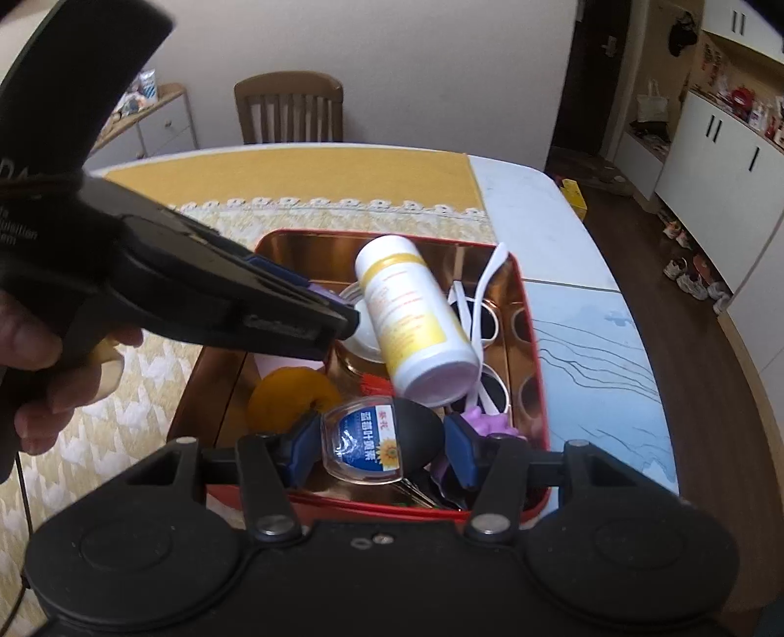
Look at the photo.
Next, the distance between the blue label at (377, 441) and the red tin box at (531, 343). I need it in centimetres. Tell me briefly.
Answer:
About 11.0 centimeters, straight-line.
Give me the direct distance from the white strap at (485, 280) to the wooden chair at (289, 108). I need it in centimetres. Tell me briefly.
Answer:
About 110.5 centimeters.
Quick check: width of the blue label at (377, 441)? I need it in centimetres. Tell me briefly.
Answer:
Approximately 2.1 centimeters.
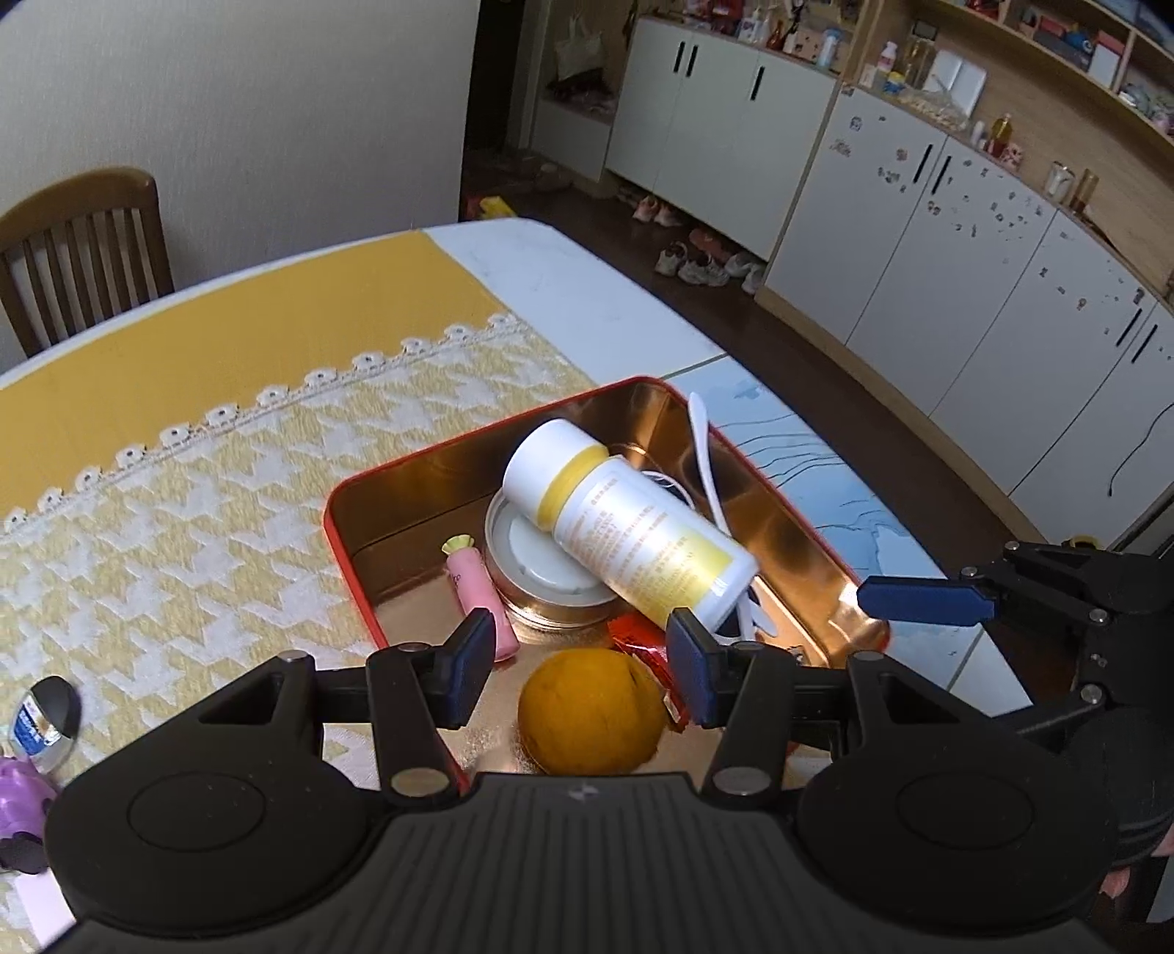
Next, the distance between the round lidded jar at (524, 561) and the yellow houndstooth cloth at (184, 514). I need it in centimetres. Tell me briefly.
Answer:
About 19.5 centimeters, straight-line.
Give me the direct distance from the white-and-yellow bottle at (631, 528) to the pink tube at (476, 593). I need it in centimetres. Tell me briefly.
Answer:
About 7.5 centimeters.
Quick check: width of the white-and-yellow bottle at (631, 528)? I need it in centimetres. Tell me briefly.
Answer:
Approximately 4.4 centimeters.
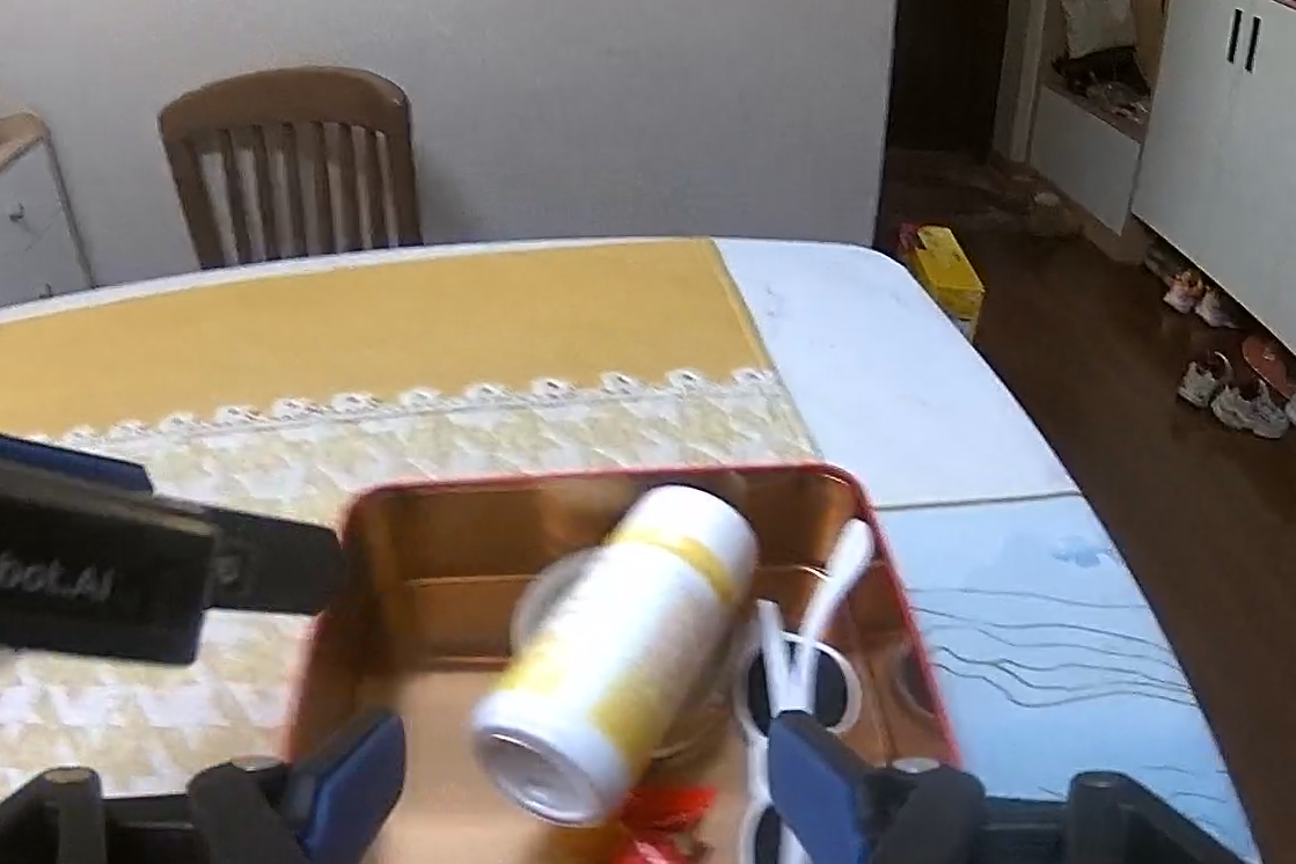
Next, the distance between the tin at (330, 650) and the bottle at (620, 650). I need it in centimetres. Tell me briefly.
Answer:
About 10.1 centimeters, straight-line.
Quick check: width of the bottle at (620, 650)? I need it in centimetres. Tell me briefly.
Answer:
Approximately 4.4 centimeters.
